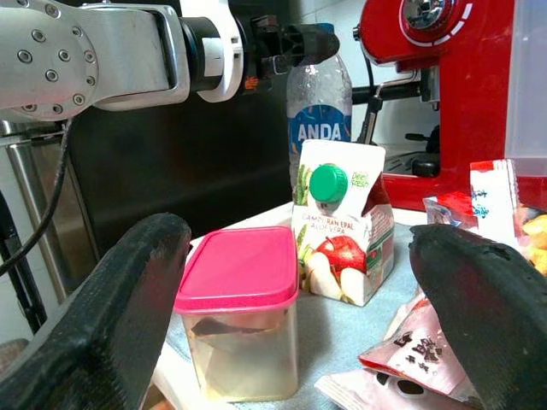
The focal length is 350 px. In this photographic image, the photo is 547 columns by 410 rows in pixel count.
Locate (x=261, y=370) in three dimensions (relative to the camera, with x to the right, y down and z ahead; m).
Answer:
(-0.006, 0.088, 0.179)

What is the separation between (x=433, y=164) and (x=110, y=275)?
1.364 ft

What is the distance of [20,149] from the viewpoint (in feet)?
1.360

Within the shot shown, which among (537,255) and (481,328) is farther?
(537,255)

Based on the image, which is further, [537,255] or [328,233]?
[328,233]

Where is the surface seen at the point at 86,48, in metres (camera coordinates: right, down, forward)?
(-0.096, -0.079, 0.175)

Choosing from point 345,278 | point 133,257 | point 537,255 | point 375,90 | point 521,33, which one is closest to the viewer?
point 133,257

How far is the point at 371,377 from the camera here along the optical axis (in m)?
0.157

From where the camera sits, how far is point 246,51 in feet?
0.785

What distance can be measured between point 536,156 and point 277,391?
1.072ft

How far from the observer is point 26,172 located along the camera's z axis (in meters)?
0.421

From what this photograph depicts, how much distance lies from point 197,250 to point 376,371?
0.419ft

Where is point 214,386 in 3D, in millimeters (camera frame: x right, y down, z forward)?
(-32, 100, 187)

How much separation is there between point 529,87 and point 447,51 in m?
0.086

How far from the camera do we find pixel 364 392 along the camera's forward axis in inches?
5.98

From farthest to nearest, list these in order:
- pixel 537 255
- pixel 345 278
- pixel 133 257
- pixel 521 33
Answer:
pixel 521 33
pixel 345 278
pixel 537 255
pixel 133 257

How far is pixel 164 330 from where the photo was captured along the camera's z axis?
82mm

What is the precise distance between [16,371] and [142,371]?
0.94 inches

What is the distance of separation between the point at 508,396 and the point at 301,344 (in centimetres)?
16.8

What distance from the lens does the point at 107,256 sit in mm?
73

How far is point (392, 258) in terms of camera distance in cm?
28.5

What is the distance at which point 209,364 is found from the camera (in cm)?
18.3
